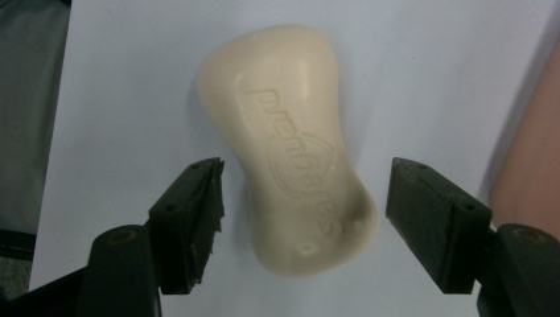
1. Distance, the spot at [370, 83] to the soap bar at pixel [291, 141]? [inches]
1.8 inches
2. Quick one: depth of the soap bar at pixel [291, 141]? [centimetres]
12.1 centimetres
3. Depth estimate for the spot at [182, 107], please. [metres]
0.128 metres
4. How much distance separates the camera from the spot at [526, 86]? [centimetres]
13.6 centimetres
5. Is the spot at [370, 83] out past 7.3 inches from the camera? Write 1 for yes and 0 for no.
0
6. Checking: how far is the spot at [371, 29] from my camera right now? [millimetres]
123 millimetres
